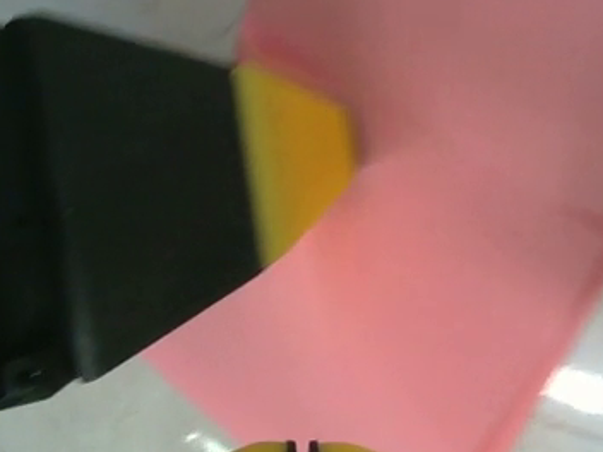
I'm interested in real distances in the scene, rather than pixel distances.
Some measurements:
Question: dist point (254, 189) to point (542, 341)?
Answer: 6.4 cm.

Question: Depth reading at point (151, 4)?
Answer: 17.8 cm.

Question: what is distance between point (151, 4) and point (595, 442)
Answer: 14.7 cm.

Question: Measure the straight-line distance from point (295, 321) to point (447, 72).
Answer: 7.1 cm.

Question: Is point (295, 321) farther from the camera than point (254, 189), or is it the other way around?
Answer: Point (295, 321).

Question: Camera-to-point (447, 72) range?
Answer: 13.3 cm.

Question: Please tell me the depth of point (542, 341) as seen from the camera.
Answer: 13.2 cm.

Question: Range to point (595, 442)?
Answer: 12.9 cm.

